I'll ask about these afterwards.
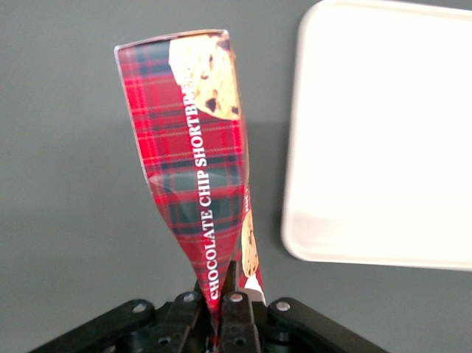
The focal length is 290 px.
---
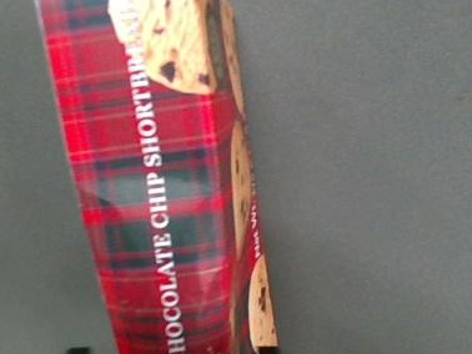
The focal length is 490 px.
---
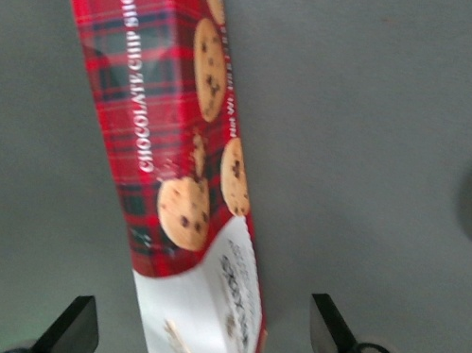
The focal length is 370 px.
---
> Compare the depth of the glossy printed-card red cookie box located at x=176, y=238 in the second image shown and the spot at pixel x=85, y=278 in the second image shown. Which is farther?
The spot at pixel x=85, y=278 in the second image shown
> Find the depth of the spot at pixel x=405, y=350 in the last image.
24.3cm
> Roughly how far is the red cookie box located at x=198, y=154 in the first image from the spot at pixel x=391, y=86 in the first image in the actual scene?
25.4cm
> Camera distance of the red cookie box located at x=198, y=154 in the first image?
11.1cm
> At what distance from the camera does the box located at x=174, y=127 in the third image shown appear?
13.9cm
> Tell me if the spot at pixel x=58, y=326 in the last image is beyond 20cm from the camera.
Nope
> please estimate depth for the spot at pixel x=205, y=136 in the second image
11.9cm
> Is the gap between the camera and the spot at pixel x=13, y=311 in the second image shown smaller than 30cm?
Yep
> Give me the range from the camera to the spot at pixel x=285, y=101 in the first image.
27.8cm
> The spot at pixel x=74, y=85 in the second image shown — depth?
11.6cm
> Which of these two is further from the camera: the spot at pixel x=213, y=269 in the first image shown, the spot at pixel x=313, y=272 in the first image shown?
The spot at pixel x=313, y=272 in the first image shown
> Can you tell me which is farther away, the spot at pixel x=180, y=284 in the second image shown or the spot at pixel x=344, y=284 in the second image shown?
The spot at pixel x=344, y=284 in the second image shown
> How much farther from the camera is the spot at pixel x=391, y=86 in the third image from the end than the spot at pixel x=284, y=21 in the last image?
7.9cm
